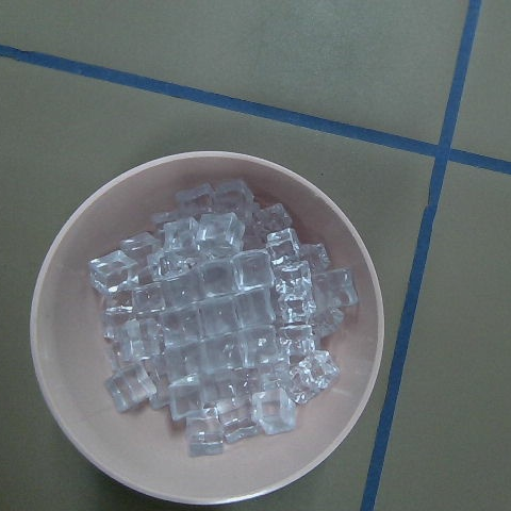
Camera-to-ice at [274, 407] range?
32.9 cm.

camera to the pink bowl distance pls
31.1 cm.

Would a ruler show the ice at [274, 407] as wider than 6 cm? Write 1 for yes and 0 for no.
0

